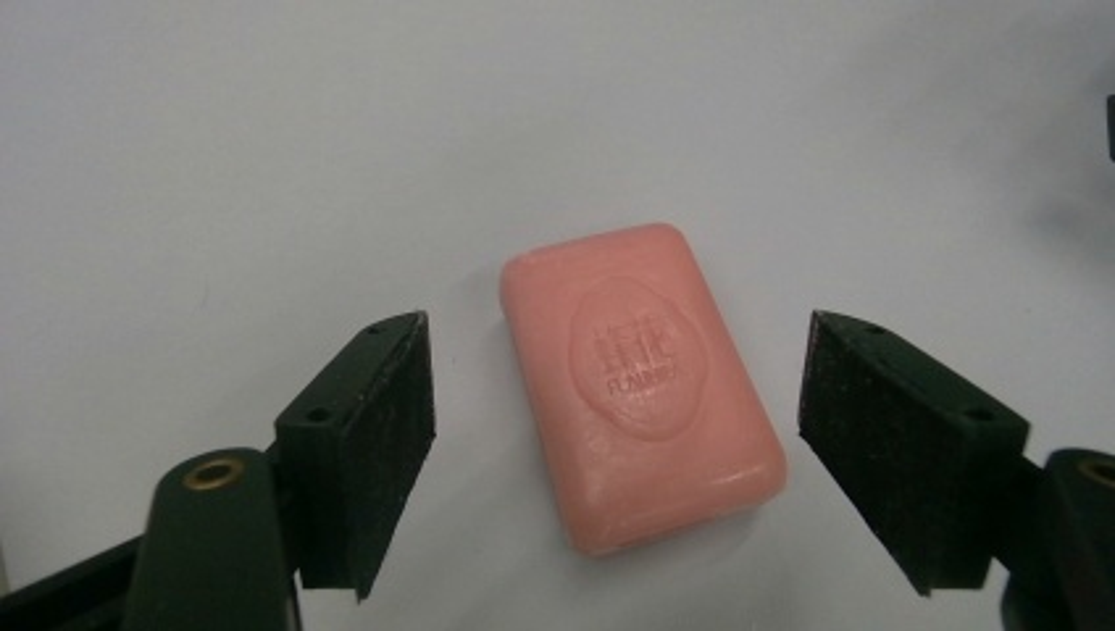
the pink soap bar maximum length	7.4 cm
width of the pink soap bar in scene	5.0 cm
